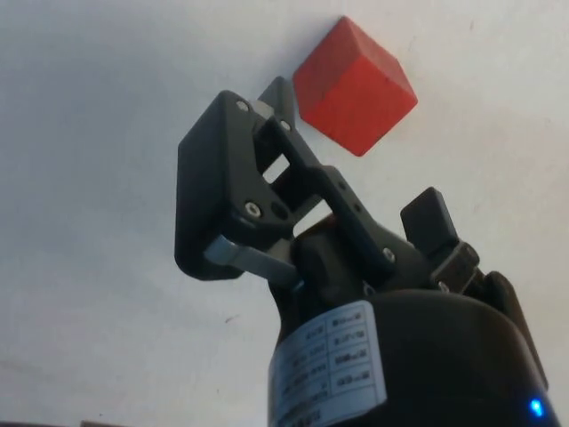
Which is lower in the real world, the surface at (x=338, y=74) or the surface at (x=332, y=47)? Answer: the surface at (x=332, y=47)
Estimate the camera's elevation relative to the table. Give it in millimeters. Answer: 318 millimeters
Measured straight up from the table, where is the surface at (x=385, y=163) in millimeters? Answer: 0 millimeters
